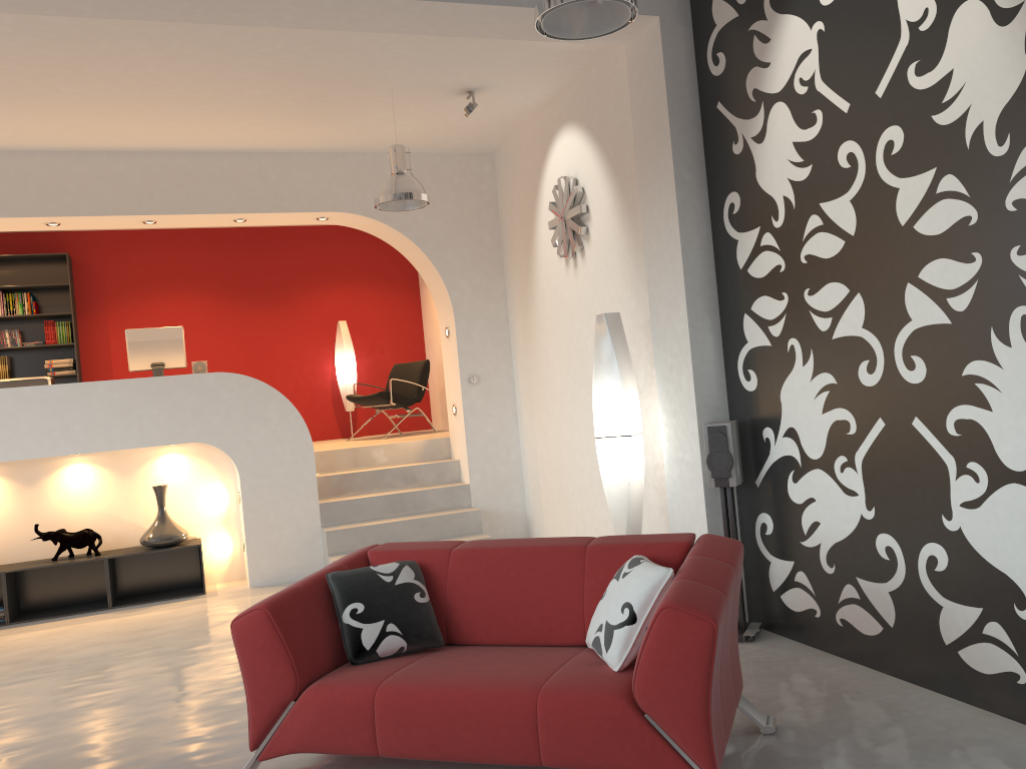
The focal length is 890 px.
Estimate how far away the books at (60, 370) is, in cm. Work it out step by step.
Edge pixels: (45, 371), (75, 370)
True span ≈ 30.8 cm
Span in pixels = √((75 − 45)² + (371 − 370)²) = 30 px
Depth = focal length × true span / span in pixels = 890 × 30.8 / 30 = 913.7 cm
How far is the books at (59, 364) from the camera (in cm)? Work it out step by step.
Edge pixels: (44, 364), (74, 363)
True span ≈ 30.6 cm
Span in pixels = √((74 − 44)² + (364 − 363)²) = 30 px
Depth = focal length × true span / span in pixels = 890 × 30.6 / 30 = 907.8 cm
